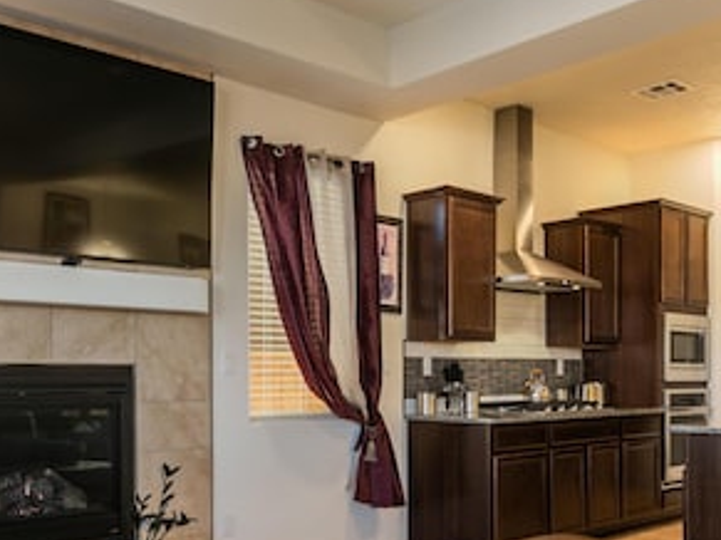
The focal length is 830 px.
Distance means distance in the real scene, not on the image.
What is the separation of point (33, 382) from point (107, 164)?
1.14 m

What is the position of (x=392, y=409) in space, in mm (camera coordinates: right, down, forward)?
(194, 920, 5408)

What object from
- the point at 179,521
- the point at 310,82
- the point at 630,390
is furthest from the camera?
the point at 630,390

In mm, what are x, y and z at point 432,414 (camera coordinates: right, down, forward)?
(452, 960, 5478)

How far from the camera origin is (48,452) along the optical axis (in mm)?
3702

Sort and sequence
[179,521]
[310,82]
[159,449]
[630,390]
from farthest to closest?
[630,390] → [310,82] → [159,449] → [179,521]

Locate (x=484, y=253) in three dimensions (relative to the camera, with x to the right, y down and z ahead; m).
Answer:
(0.81, -0.09, 5.87)

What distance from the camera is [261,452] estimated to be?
462 centimetres

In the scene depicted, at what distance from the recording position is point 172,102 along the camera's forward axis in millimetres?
4346

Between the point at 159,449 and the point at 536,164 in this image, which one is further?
the point at 536,164

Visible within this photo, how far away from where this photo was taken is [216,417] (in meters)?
4.40

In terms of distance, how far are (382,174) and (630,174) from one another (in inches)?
131

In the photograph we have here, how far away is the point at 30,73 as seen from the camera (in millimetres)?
3781

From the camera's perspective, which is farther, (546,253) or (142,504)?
(546,253)

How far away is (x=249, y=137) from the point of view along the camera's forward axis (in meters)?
4.76

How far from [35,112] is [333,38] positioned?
1.70 metres

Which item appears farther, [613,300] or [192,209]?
[613,300]

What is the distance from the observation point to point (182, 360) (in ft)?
14.0

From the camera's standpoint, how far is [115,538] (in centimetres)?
390

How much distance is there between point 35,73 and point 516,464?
3.56 metres

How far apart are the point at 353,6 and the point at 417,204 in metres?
1.48

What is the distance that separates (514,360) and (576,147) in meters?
2.03

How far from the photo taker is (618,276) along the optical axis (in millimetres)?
7080
